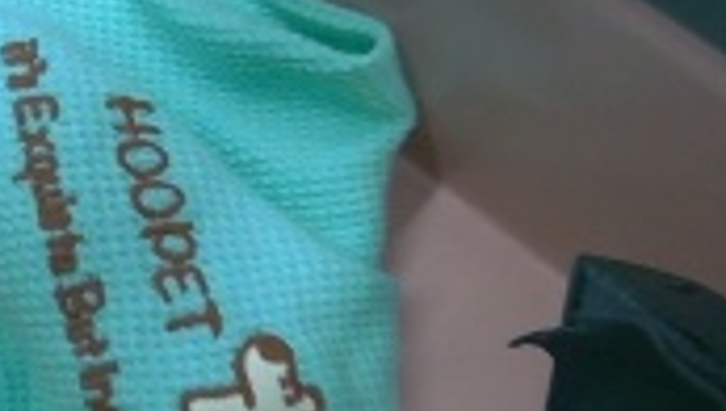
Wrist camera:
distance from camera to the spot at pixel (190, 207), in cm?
15.3
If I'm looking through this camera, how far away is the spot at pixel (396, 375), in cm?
17.1
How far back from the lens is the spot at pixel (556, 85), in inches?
6.1
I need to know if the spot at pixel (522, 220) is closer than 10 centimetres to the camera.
no
